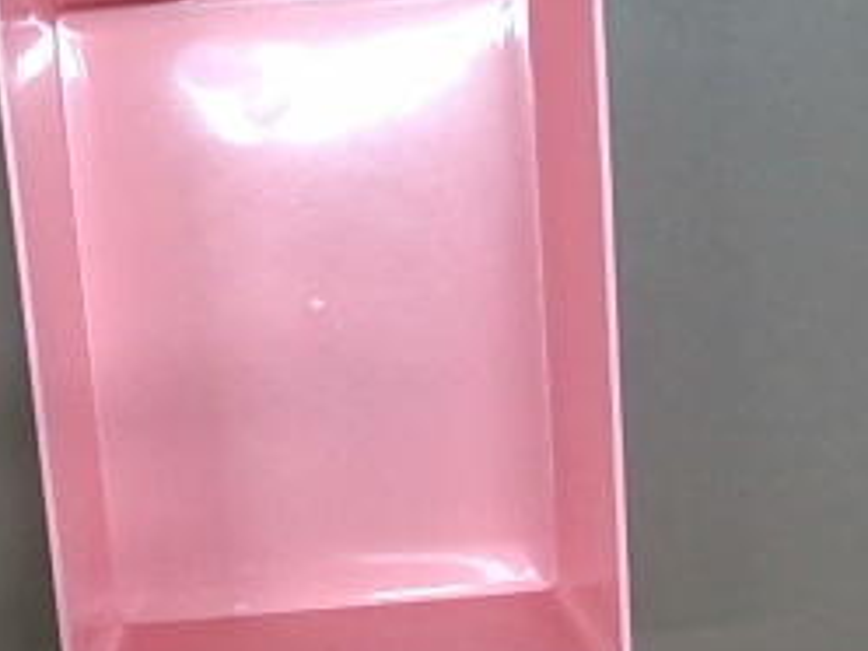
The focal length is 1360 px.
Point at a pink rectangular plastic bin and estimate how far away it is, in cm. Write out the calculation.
Pixel: (306, 155)
Endpoints: (30, 342), (612, 292)
Apparent size = sqrt((612 - 30)**2 + (342 - 292)**2) = 584 px
Physical size ~ 24.9 cm
Distance from the camera = focal length * physical size / apparent size = 1360 * 24.9 / 584 = 58.0 cm
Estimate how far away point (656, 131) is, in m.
0.632
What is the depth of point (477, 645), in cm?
61.4
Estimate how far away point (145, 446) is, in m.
0.659
